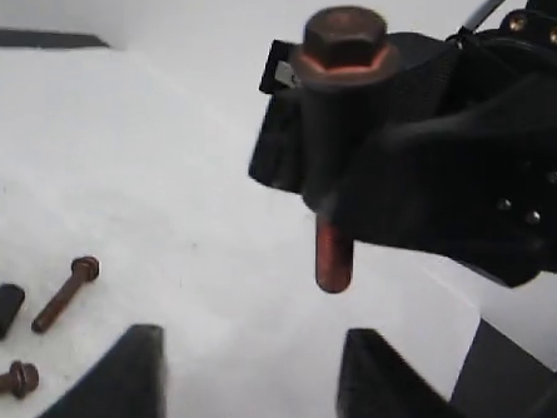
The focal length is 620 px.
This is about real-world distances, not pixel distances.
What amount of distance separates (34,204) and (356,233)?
0.398 meters

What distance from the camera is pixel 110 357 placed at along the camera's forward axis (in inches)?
3.93

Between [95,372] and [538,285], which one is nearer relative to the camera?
[95,372]

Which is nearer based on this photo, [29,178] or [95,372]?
[95,372]

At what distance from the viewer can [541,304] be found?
2.325 feet

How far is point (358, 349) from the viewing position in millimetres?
106

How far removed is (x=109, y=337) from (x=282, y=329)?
15.6 centimetres

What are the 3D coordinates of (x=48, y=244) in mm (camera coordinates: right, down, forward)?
(-167, 26, 440)

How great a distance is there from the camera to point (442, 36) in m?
0.685

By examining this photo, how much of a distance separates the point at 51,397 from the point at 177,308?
0.134 m

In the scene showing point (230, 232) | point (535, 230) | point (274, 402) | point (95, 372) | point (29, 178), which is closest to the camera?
point (95, 372)

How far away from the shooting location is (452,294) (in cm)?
74.7

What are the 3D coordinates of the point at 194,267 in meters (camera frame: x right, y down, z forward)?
(-0.070, 0.049, 0.513)

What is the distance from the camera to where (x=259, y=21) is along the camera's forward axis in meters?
0.777

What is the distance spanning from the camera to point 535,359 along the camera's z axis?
711 mm

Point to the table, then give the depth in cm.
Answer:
(33, 123), 57.7 cm

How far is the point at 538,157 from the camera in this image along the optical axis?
0.152 meters

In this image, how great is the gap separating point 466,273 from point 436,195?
0.639 m

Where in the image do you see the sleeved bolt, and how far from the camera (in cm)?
(343, 48), 12.1 cm
